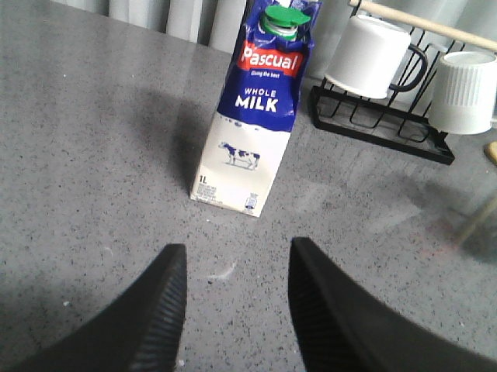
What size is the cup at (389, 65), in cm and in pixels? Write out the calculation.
Actual size ≈ 12.1 cm
Edge pixels: (338, 44), (421, 79)
Apparent size = √((421 - 338)² + (79 - 44)²) = 90 px
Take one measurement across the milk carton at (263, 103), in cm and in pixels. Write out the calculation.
Actual size ≈ 6.3 cm
Edge pixels: (223, 91), (296, 113)
Apparent size = √((296 - 223)² + (113 - 91)²) = 76 px
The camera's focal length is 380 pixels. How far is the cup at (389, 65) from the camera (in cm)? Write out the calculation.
Depth = focal length × actual size / apparent size = 380 × 12.1 / 90 = 51.1 cm
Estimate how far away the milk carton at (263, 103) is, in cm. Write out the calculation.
Depth = focal length × actual size / apparent size = 380 × 6.3 / 76 = 31.5 cm
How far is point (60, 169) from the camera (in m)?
0.363
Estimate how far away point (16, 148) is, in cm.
36.9
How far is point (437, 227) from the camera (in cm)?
45.8
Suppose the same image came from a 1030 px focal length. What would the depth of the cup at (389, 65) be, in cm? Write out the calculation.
Depth = focal length × actual size / apparent size = 1030 × 12.1 / 90 = 138.5 cm
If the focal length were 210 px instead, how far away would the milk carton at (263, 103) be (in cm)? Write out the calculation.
Depth = focal length × actual size / apparent size = 210 × 6.3 / 76 = 17.4 cm
